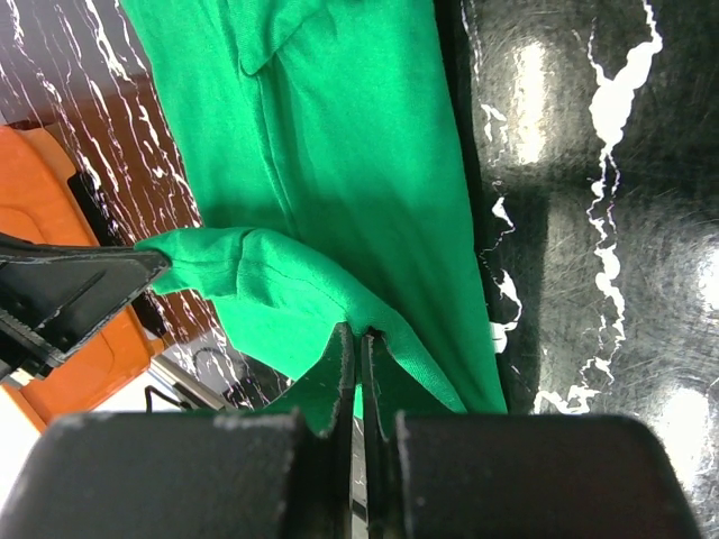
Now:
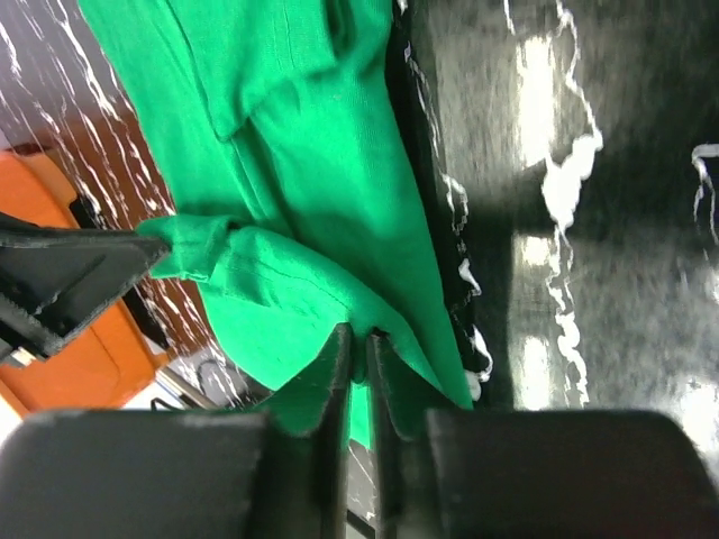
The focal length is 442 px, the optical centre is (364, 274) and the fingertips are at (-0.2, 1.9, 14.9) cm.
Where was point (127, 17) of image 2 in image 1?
out of view
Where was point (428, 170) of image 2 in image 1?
[466, 99]
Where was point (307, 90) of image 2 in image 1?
[346, 10]
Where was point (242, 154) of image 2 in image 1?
[264, 94]
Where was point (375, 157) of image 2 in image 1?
[417, 80]
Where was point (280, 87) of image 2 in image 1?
[315, 13]
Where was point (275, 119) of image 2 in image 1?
[305, 55]
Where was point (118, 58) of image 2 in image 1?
[135, 7]
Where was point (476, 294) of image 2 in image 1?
[510, 231]
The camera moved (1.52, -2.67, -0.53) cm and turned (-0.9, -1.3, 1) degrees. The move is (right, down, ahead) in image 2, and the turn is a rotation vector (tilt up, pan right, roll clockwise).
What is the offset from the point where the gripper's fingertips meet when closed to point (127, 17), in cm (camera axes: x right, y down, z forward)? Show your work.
Same point in image 1: out of view, so can't triangulate
Estimated depth ≈ 21.7 cm
Right of the camera ≈ -11.8 cm
Down from the camera ≈ -12.8 cm
Offset = (right, down, depth) - fingertips = (-11.8, -12.8, 21.7) - (-0.2, 1.9, 14.9) = (-11.6, -14.7, 6.8) cm
Would closing now pinch that exact spot? no
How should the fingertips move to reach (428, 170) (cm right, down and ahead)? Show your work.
Same point in image 1: (466, 99)
Lens distortion: small
With the camera's turn undone = (466, 99) rotated by (0.9, 1.3, -1) degrees = (474, 88)
Parallax in y = 88 - 170 = -82 px
Pixels from centre = 88 - 274 = -186 px
Depth = (focal length · move down - pixels from centre · move ahead) / parallax = (442 · (-2.67) - (-186) · (-0.53)) / (-82) = (-1180.14 - 98.58) / (-82) = -1278.72 / (-82) = 15.6 cm
Right of the camera = (x - centre x) · depth / focal length = (428 - 364) · 15.6 / 442 = 2.3 cm
Down from the camera = (y - centre y) · depth / focal length = (170 - 274) · 15.6 / 442 = -3.7 cm
Offset = (right, down, depth) - fingertips = (2.3, -3.7, 15.6) - (-0.2, 1.9, 14.9) = (2.5, -5.6, 0.7) cm
Would closing now pinch that exact spot? no
